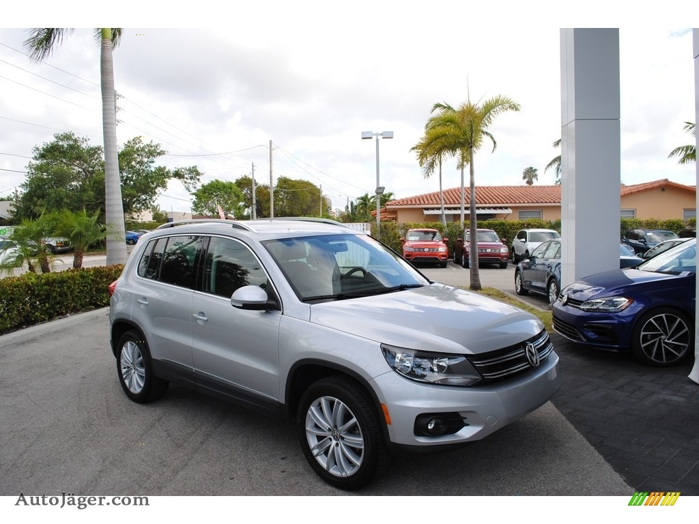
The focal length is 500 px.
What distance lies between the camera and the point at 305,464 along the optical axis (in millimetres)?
3574

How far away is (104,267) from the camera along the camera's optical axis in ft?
36.8

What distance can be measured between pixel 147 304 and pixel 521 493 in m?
3.57

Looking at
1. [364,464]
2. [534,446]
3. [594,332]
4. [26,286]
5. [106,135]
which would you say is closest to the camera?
[364,464]

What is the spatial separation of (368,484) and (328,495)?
28cm

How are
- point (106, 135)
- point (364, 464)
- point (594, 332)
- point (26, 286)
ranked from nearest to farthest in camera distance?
point (364, 464), point (594, 332), point (26, 286), point (106, 135)

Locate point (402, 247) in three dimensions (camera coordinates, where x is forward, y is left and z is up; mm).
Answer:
(23000, -2453, 680)

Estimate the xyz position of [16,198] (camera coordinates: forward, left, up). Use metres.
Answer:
(43.09, 28.91, 5.48)

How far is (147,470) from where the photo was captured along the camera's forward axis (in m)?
3.57

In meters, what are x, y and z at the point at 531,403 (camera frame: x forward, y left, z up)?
(3.24, -1.19, -0.93)

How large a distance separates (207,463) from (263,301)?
1286 mm

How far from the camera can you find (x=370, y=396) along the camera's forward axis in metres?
3.06

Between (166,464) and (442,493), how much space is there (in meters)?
2.01

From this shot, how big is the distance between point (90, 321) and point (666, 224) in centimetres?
2881

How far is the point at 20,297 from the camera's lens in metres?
8.71

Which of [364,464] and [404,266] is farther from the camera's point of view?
[404,266]

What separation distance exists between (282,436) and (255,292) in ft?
4.39

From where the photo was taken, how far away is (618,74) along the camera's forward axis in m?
7.59

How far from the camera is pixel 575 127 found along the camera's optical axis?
25.0 ft

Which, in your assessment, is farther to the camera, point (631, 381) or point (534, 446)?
point (631, 381)

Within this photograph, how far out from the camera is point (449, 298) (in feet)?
12.7

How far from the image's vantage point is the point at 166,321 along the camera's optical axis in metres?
4.51

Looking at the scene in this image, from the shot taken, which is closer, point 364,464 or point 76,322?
point 364,464
